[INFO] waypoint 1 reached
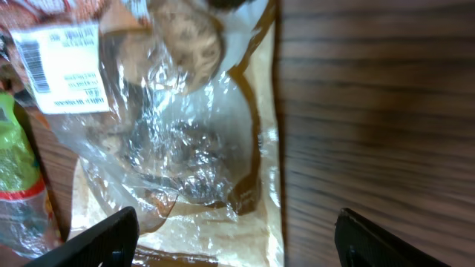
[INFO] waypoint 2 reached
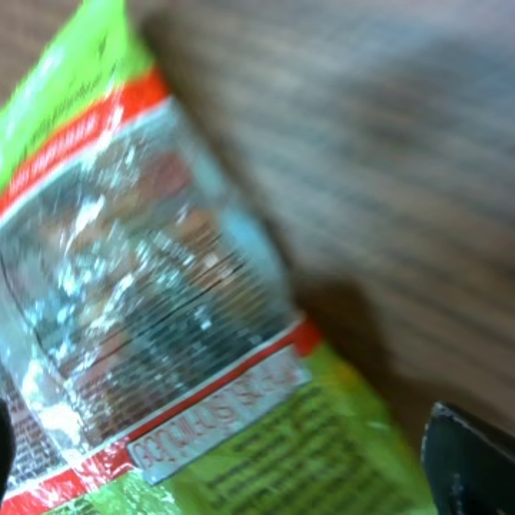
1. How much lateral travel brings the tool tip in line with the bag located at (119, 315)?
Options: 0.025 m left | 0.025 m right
0.025 m left
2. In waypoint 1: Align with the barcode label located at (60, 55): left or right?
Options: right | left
left
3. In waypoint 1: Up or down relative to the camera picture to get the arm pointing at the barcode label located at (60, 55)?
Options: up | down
up
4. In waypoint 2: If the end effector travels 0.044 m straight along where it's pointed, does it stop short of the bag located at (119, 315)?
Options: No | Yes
No
